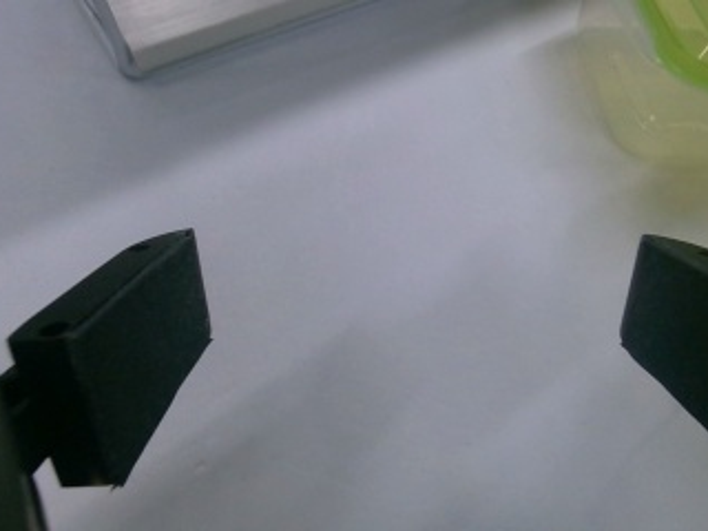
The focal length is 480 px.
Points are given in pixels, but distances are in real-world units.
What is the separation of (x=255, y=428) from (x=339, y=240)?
0.208 ft

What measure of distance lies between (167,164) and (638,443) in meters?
0.17

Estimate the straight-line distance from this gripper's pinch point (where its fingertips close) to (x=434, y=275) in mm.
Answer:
43

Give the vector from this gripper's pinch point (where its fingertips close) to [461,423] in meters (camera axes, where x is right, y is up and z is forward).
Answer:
(0.013, -0.037, 0.019)

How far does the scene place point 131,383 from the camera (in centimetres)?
7.3

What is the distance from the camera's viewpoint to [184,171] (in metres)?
0.17

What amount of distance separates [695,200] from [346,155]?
0.435ft

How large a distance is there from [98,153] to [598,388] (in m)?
0.18

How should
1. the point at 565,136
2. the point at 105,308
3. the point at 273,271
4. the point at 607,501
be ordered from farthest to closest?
the point at 565,136
the point at 273,271
the point at 607,501
the point at 105,308

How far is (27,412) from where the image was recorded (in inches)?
2.49

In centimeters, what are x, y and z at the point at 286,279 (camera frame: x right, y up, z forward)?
(-2.1, -0.4, 15.1)

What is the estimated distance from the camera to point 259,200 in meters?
0.17

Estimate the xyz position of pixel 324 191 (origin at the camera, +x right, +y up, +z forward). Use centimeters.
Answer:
(-1.0, 2.6, 16.8)

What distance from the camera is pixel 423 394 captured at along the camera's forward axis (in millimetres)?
134

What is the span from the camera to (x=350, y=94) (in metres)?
0.19

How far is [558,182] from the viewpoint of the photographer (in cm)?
17.4

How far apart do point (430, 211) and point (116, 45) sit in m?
0.13

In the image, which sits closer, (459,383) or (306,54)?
(459,383)

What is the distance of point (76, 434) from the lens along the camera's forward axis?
0.214 ft

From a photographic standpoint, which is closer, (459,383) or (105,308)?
(105,308)

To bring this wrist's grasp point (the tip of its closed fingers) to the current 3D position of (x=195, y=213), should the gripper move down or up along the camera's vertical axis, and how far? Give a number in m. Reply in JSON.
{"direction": "up", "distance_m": 0.024}

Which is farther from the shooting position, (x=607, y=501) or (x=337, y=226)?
(x=337, y=226)

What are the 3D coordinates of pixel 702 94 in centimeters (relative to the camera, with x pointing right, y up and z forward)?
(15.2, 7.5, 19.9)

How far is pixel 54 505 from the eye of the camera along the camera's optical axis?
118mm

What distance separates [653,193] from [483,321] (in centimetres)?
9.0

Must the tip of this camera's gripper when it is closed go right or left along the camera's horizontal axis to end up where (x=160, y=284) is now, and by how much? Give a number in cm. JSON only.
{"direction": "left", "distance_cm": 4.9}

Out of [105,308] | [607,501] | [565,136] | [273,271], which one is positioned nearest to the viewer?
[105,308]
